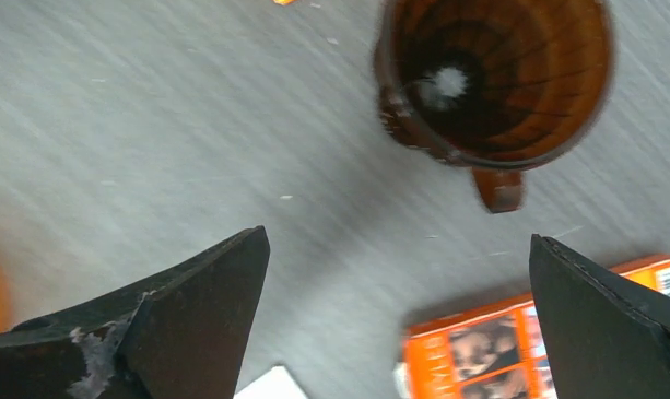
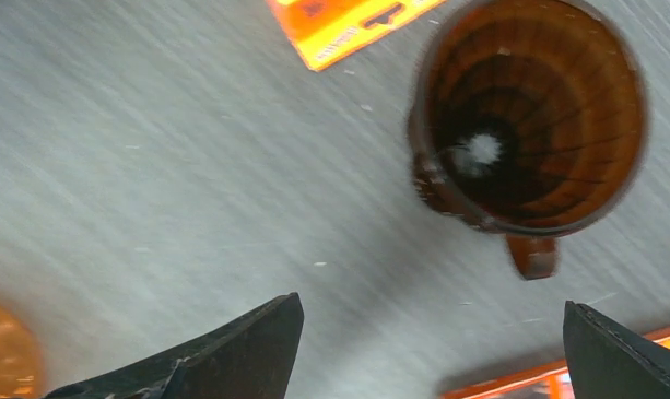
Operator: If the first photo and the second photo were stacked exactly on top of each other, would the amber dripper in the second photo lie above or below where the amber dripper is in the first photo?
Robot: below
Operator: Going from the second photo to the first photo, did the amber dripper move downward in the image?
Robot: no
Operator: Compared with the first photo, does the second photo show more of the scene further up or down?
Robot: up
